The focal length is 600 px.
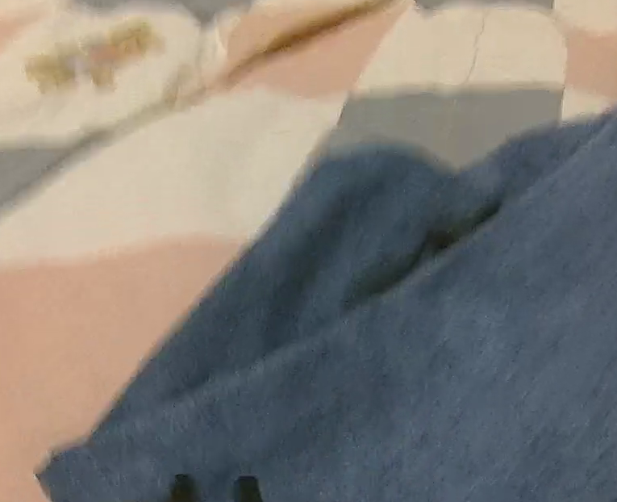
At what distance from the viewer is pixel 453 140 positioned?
31.2 cm

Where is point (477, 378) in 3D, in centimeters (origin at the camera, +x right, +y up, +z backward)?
(5.9, -4.2, -19.8)

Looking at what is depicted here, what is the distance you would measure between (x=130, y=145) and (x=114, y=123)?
0.066 ft

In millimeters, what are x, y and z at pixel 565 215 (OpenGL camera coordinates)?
(114, 19, -251)

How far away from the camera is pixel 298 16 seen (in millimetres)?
381

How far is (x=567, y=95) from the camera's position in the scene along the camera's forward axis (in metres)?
0.351

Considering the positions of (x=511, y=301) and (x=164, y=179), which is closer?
(x=511, y=301)

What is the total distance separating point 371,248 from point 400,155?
0.048 meters

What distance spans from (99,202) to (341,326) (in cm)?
12.3

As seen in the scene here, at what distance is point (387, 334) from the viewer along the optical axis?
7.82 inches

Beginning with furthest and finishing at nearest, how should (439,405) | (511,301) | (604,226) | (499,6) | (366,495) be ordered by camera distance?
(499,6)
(604,226)
(511,301)
(439,405)
(366,495)

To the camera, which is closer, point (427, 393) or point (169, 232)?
point (427, 393)

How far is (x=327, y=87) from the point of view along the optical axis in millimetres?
339

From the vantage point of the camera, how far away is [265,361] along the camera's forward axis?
178 mm

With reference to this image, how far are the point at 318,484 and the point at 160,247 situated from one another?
11.5 cm

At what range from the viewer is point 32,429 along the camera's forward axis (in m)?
0.179

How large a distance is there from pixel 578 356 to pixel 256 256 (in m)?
0.126

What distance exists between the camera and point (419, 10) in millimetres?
414

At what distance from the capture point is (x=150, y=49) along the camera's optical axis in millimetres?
327

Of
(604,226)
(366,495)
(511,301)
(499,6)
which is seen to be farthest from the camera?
(499,6)

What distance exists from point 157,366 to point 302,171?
134 millimetres

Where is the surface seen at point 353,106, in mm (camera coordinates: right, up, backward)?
(26, 81, -329)
